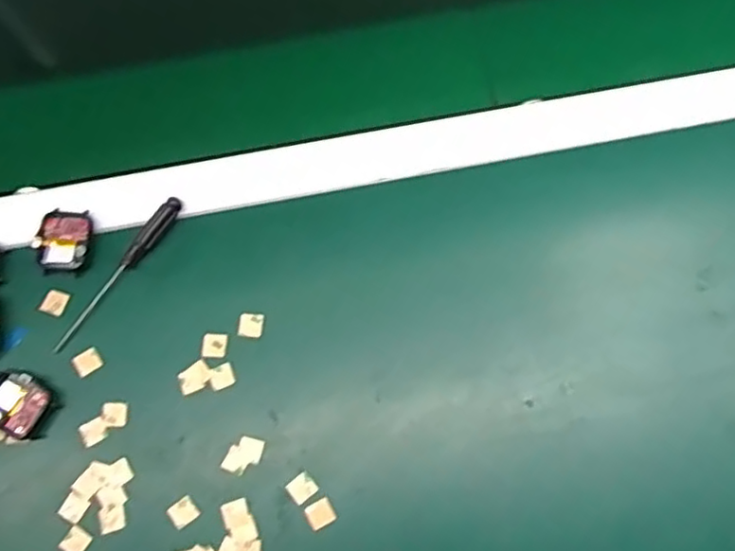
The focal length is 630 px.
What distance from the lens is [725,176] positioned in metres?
0.453

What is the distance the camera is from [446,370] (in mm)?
434

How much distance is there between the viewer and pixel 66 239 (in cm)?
46.7

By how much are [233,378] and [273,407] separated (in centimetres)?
3.5

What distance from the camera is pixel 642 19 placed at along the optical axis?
1.678ft

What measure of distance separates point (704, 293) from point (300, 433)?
0.966 feet

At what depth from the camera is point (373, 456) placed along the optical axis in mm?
421

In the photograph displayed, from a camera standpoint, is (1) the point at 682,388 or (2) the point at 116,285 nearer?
(1) the point at 682,388

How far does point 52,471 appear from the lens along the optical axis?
431 millimetres

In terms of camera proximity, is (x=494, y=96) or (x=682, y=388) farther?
(x=494, y=96)

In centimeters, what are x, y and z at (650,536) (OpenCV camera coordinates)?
(18.2, 16.8, 40.0)

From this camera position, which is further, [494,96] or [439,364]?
[494,96]

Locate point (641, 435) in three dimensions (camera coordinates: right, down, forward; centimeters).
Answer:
(18.2, 10.6, 41.2)

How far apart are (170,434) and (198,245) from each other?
0.133 m

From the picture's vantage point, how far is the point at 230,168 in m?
0.480

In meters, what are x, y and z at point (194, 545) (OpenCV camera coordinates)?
(-0.111, 0.174, 0.414)

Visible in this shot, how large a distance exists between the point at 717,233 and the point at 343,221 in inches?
10.59

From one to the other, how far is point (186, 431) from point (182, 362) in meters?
0.047

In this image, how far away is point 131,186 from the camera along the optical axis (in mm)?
477

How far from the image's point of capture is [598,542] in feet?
1.309

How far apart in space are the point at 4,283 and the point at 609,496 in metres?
0.444
